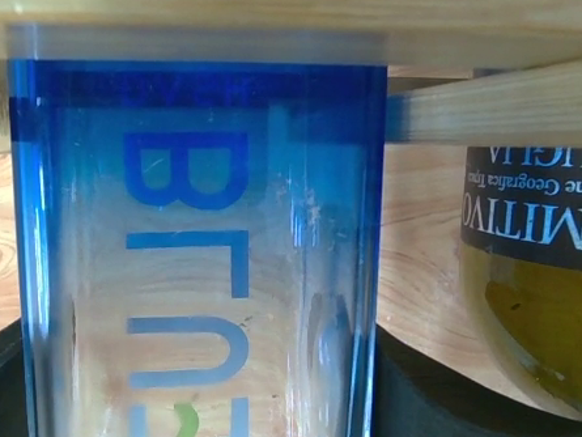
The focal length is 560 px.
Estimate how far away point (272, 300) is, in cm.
9.6
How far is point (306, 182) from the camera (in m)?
0.091
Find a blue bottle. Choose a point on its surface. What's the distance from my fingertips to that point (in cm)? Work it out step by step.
Where the fingertips would meet: at (200, 313), depth ≈ 14.9 cm
Blue bottle: at (199, 166), depth ≈ 8.9 cm
Forward = object depth − fingertip depth = 8.9 − 14.9 = -6.0 cm
Right of the fingertips ≈ 0.2 cm
Down from the fingertips ≈ -3.1 cm
Distance = √(forward² + right² + down²) = √((-6.0)² + 0.2² + (-3.1)²) = 6.8 cm
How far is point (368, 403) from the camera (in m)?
0.103
